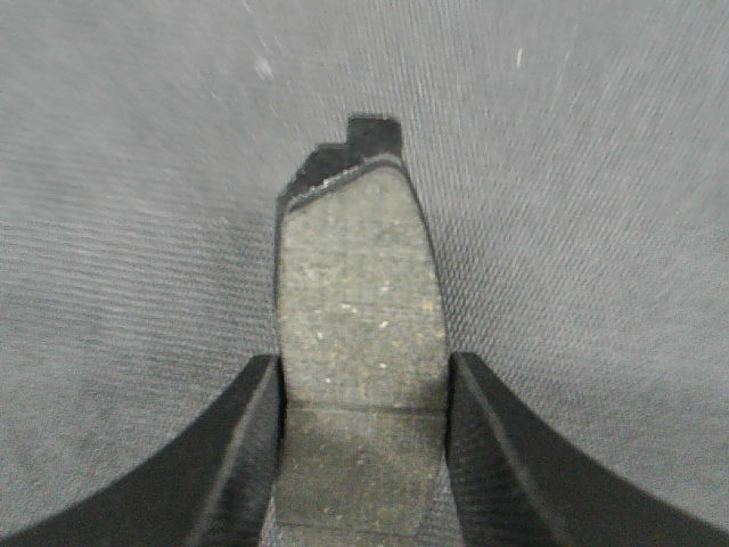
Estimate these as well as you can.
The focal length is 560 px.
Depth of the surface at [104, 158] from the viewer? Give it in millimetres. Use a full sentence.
The surface at [104, 158] sits 175 millimetres from the camera.
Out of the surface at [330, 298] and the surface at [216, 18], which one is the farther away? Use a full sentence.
Of the two, the surface at [330, 298] and the surface at [216, 18], the farther is the surface at [216, 18].
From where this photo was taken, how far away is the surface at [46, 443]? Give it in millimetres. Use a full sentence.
Seen from the camera, the surface at [46, 443] lies at a depth of 179 millimetres.
